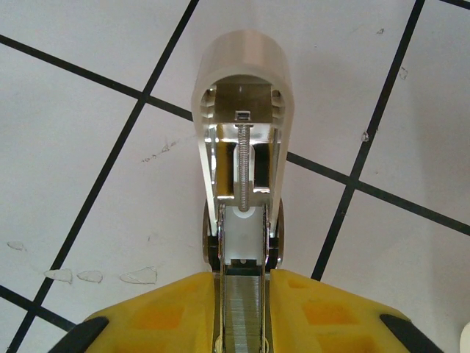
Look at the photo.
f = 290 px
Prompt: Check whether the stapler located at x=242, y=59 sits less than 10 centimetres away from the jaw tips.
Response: Yes.

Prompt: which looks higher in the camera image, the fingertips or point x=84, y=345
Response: The fingertips.

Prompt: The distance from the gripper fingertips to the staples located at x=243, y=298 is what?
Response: Approximately 10 millimetres.

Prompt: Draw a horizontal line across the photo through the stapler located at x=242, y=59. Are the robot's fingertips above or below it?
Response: Below.

